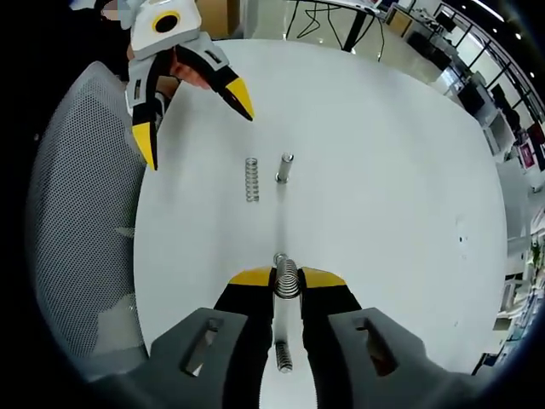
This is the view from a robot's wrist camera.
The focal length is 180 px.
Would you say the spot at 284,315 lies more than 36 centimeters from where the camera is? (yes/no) no
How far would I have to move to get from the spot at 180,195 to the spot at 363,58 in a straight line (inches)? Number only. 22.2
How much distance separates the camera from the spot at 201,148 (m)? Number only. 0.236
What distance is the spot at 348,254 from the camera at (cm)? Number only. 21.2
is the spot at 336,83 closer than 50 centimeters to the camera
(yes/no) yes
